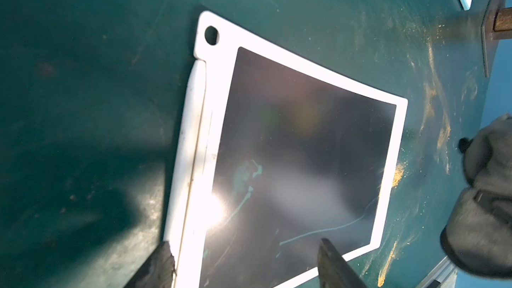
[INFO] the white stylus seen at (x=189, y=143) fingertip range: 47 mm
